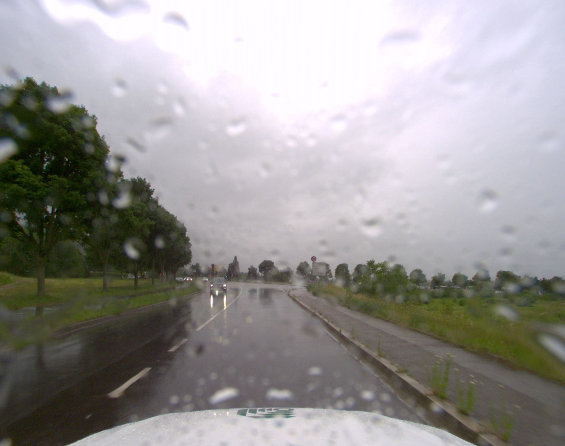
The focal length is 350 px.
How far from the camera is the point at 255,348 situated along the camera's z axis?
7324 mm

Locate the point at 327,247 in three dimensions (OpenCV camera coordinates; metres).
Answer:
(4.89, 2.81, 39.13)

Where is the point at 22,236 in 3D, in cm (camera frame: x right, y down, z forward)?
(-1428, 69, 1856)

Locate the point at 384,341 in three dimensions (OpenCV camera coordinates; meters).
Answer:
(2.19, 2.52, 7.35)

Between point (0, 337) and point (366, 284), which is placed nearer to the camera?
point (0, 337)

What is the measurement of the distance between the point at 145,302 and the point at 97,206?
5978 mm

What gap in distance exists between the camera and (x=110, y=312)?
13.3m

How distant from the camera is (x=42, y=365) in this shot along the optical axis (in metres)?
18.0

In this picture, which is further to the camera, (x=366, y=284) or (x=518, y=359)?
(x=366, y=284)

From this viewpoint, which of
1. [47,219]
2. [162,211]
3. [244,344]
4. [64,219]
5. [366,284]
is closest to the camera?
[244,344]

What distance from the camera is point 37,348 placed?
9.09 m

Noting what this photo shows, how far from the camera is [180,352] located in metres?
6.92

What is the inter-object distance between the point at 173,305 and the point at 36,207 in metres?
10.2

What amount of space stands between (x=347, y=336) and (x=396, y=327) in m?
2.28

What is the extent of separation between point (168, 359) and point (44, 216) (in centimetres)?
1959

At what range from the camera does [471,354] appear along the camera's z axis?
6.13 meters

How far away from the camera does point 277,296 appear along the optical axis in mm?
38720

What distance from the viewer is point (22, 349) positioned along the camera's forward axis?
8.75m

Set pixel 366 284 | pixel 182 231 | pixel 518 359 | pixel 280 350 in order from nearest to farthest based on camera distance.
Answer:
pixel 518 359, pixel 280 350, pixel 366 284, pixel 182 231

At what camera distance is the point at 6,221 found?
53.0 feet

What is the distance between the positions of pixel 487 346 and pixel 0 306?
1690cm

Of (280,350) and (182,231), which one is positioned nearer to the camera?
(280,350)

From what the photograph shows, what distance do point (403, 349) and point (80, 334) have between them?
992cm
